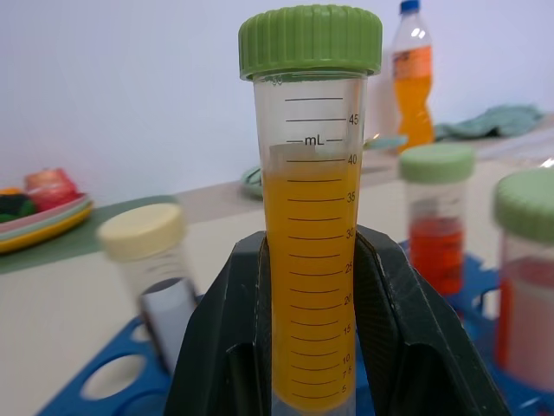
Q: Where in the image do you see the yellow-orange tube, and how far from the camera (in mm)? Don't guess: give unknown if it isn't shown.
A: (309, 252), 84 mm
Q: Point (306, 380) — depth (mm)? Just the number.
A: 97
